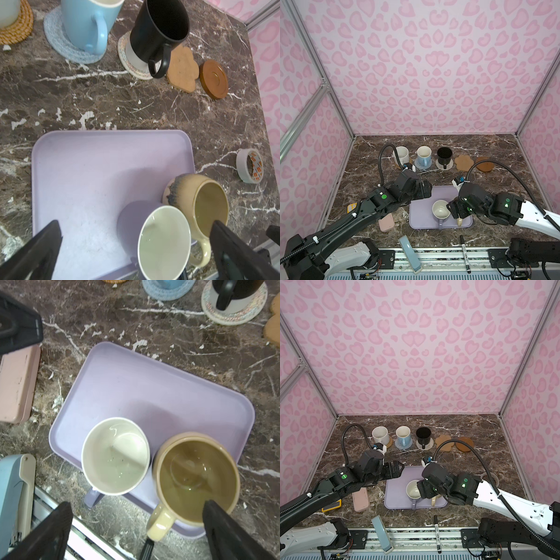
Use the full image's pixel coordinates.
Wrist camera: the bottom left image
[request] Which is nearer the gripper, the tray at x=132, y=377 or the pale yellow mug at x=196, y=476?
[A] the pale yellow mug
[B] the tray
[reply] [A] the pale yellow mug
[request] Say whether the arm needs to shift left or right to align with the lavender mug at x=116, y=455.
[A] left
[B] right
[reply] [A] left
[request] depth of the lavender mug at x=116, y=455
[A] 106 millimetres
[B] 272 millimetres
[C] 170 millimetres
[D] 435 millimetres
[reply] [B] 272 millimetres
